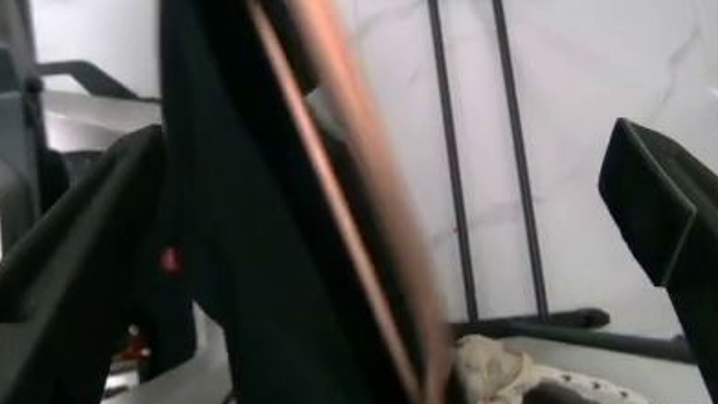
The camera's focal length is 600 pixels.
whether point 65,50 is farther from the viewer than point 577,265
(A) Yes
(B) No

(B) No

